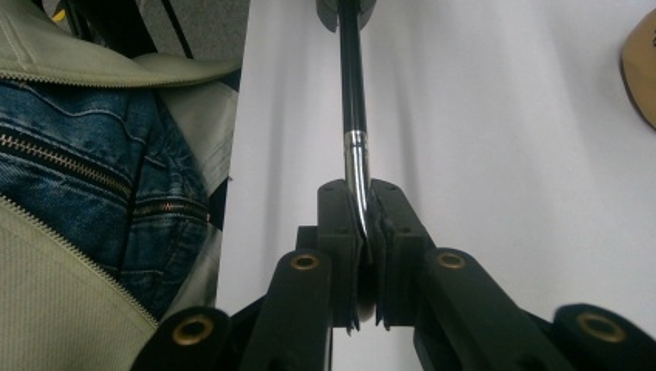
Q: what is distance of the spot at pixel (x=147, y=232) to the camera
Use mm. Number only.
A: 262
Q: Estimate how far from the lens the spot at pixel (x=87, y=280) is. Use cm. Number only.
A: 20.1
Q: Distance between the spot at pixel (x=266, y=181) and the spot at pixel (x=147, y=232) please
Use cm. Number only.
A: 12.0
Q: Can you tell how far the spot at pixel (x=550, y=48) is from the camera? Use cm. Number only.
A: 22.6
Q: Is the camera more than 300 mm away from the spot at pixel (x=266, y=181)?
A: No
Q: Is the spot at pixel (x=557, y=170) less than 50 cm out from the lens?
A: Yes
